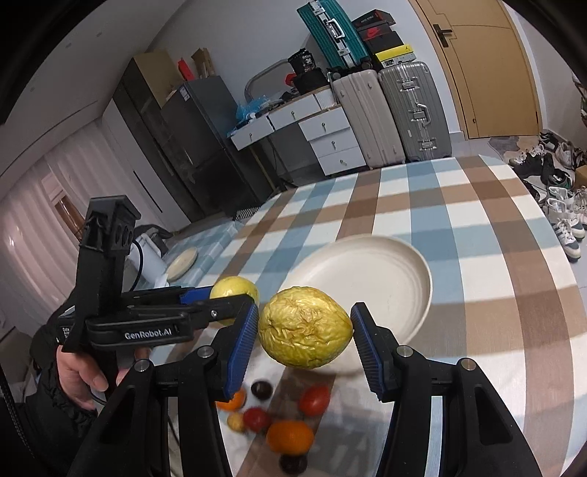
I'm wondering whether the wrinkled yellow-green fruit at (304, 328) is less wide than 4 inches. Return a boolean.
true

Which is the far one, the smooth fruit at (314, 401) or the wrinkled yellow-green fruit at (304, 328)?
the smooth fruit

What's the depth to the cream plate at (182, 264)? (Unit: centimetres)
about 87.1 centimetres

